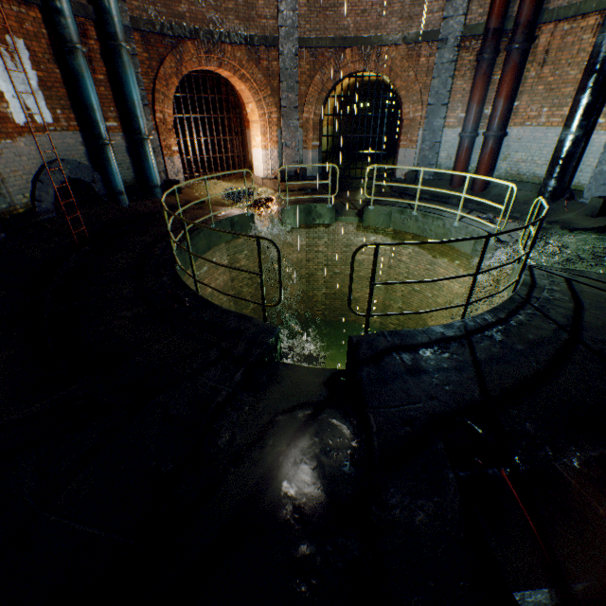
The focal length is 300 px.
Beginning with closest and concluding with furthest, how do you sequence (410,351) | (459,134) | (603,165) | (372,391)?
(372,391)
(410,351)
(603,165)
(459,134)

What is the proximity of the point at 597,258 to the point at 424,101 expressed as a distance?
7.94 meters

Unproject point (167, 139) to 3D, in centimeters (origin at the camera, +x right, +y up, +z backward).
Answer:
(-453, 545, -1010)

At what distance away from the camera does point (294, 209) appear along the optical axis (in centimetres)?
1028

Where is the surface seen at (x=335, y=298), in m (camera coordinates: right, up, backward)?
(1.36, 0.18, -12.59)

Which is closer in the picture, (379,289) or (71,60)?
(71,60)

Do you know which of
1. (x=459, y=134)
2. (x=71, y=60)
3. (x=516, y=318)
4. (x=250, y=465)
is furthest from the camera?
(x=459, y=134)

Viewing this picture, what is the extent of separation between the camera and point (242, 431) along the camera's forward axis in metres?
2.99

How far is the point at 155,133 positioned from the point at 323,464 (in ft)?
36.6

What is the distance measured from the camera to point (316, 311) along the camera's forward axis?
12906mm

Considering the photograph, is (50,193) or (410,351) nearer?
(410,351)

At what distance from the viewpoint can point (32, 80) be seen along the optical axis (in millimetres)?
6871

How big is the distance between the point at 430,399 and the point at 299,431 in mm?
1353

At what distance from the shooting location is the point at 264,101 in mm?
11328

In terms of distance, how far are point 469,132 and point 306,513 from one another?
12009 mm

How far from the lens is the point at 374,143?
993 inches

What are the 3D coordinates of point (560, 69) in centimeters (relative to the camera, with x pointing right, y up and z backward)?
(707, 642, -834)

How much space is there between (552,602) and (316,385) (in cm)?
249

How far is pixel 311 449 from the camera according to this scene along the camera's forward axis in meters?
2.82

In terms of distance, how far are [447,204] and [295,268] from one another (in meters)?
5.70

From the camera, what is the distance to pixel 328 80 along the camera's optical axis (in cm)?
1142

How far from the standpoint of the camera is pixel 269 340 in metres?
4.03

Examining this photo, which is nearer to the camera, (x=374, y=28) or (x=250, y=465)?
(x=250, y=465)
